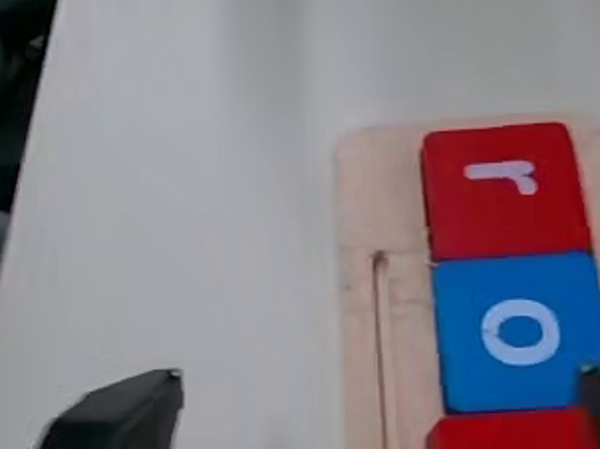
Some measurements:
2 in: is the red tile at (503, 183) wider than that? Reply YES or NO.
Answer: NO.
